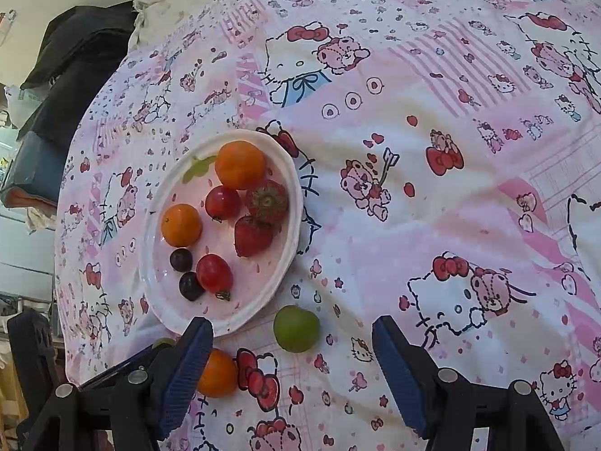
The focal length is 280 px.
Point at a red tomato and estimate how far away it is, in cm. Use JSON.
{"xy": [214, 273], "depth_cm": 22.9}
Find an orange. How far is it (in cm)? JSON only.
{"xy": [239, 161], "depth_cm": 21.8}
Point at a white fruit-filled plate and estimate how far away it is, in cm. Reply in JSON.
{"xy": [259, 275], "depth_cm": 22.8}
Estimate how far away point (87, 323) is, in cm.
33.2
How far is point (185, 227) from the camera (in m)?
0.26
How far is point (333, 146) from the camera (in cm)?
20.2
